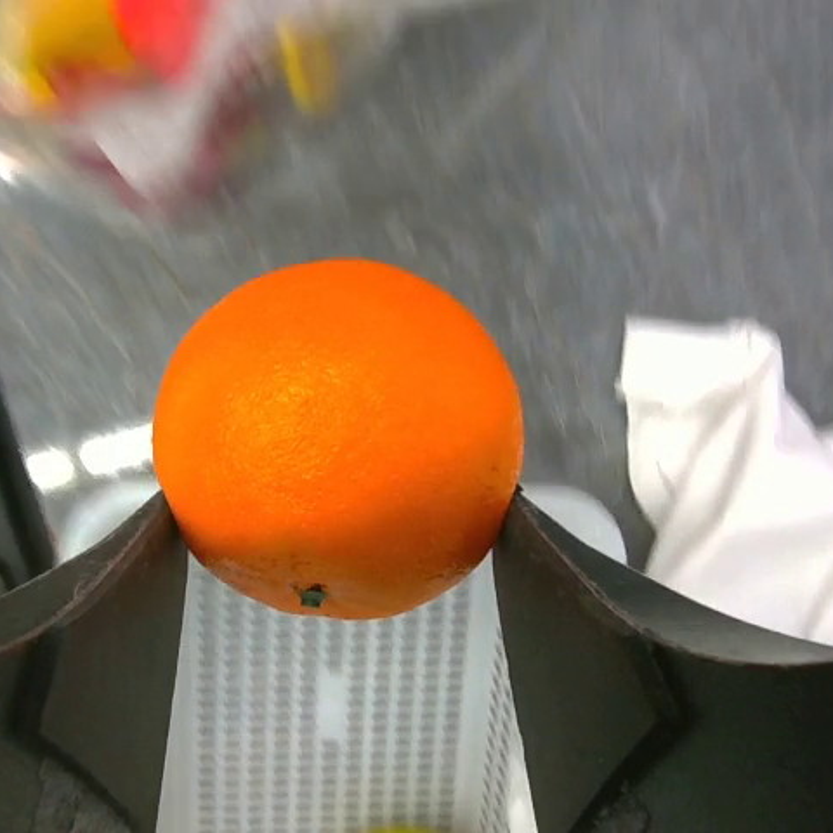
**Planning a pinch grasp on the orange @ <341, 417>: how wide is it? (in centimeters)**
It measures about 7.1 centimeters.

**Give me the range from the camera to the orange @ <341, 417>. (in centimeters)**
It's 11.4 centimeters away.

